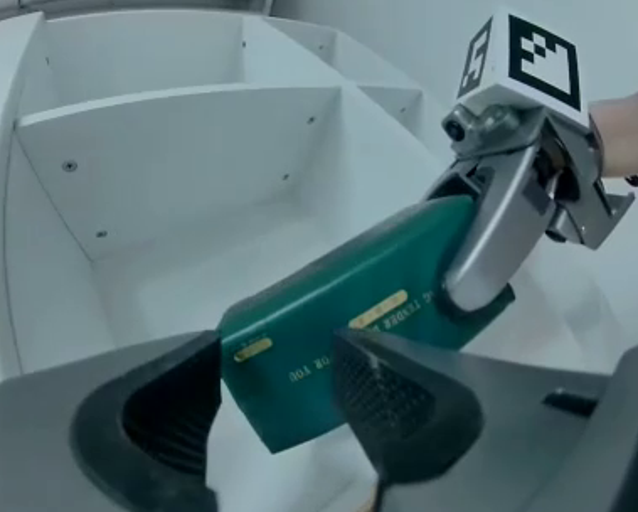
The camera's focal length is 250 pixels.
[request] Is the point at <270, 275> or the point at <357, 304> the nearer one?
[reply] The point at <357, 304>
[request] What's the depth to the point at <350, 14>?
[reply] 74.4 cm
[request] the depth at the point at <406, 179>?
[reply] 33.0 cm
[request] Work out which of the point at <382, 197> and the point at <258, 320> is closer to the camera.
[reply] The point at <258, 320>
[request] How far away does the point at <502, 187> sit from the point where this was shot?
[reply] 11.5 cm
